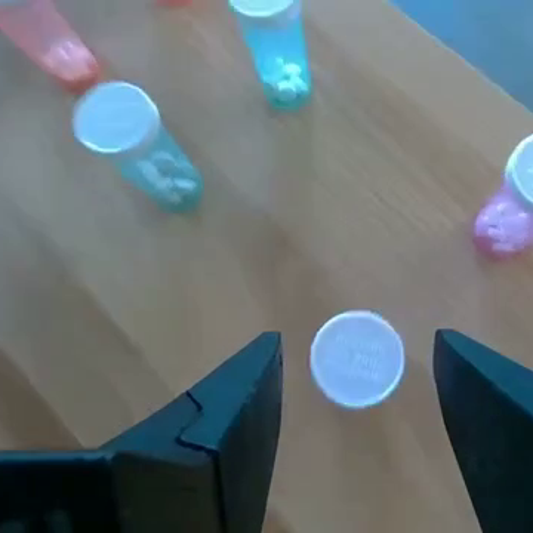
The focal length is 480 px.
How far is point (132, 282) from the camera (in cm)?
20.8
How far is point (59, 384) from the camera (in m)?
0.349
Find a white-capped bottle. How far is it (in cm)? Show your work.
Location: (356, 360)
Edges: (357, 311), (357, 407)
Apparent size = 407 - 311 = 96 px
Actual size ≈ 2.6 cm
Depth = focal length · actual size / apparent size = 480 · 2.6 / 96 = 13.0 cm
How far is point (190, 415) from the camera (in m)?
0.067
